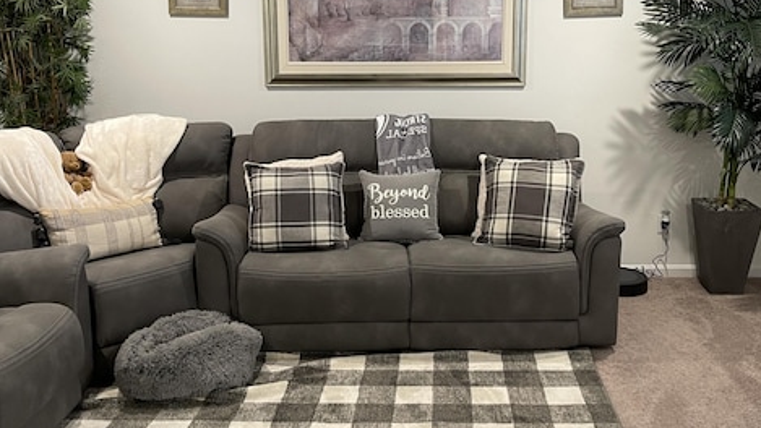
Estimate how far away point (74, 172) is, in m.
3.861
